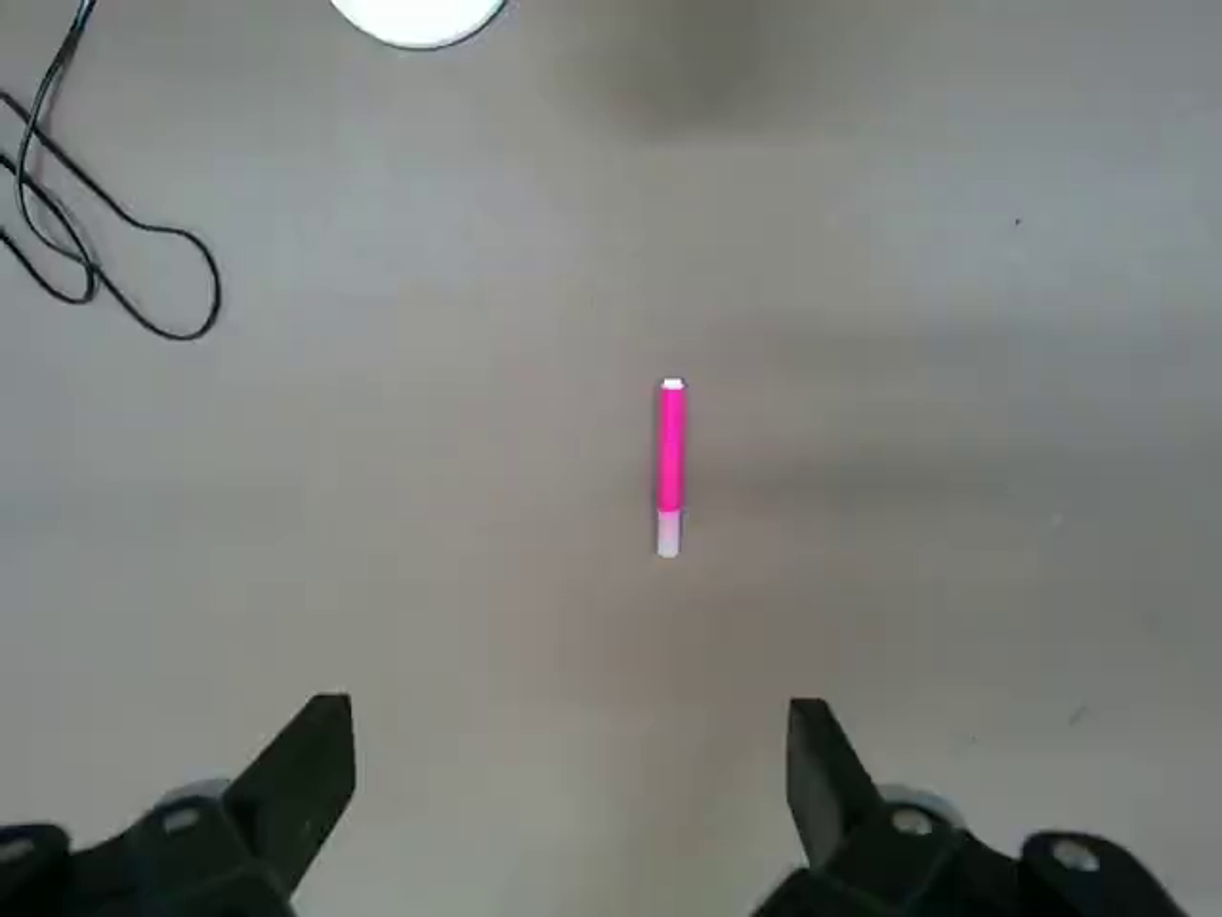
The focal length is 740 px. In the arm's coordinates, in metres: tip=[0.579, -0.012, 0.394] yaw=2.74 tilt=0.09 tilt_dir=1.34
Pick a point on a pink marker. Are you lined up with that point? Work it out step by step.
Pink marker: at (671, 467)
Going straight down, the gripper lands at: (604, 424)
Offset right in the image ≈ 0.048 m
Offset up in the image ≈ -0.031 m
Image right, in the arm's axes = (cos(yaw), sin(yaw)) = (cos(2.74), sin(2.74)) = (-0.920, 0.391)
Image up, in the arm's axes = (-sin(yaw), cos(yaw)) = (-0.391, -0.920)
Move = offset right · image right + offset up · image up = 0.048 · (-0.920, 0.391) + (-0.031) · (-0.391, -0.920) = (-0.032, 0.047) m
Target = tip + move = (0.579, -0.012) + (-0.032, 0.047) = (0.547, 0.035) m
Length of the move = √((-0.032)² + 0.047²) = 0.057 m
Lined up (within 0.02 m)? 0.057 ≥ 0.02, so no
